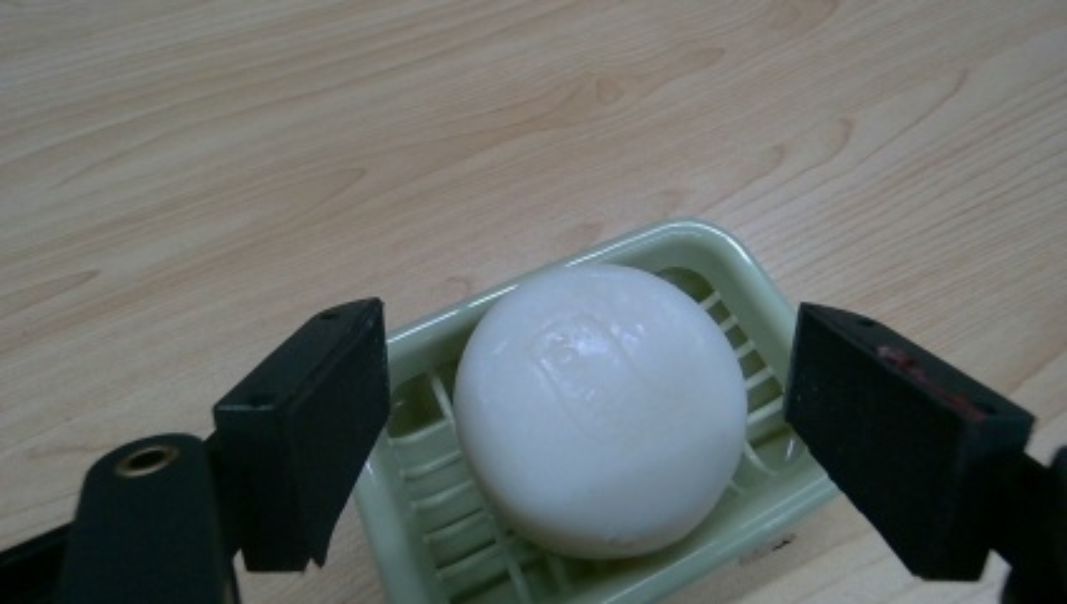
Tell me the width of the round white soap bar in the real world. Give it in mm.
approximately 61 mm
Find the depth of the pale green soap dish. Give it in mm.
approximately 134 mm
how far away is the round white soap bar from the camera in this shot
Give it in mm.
approximately 117 mm
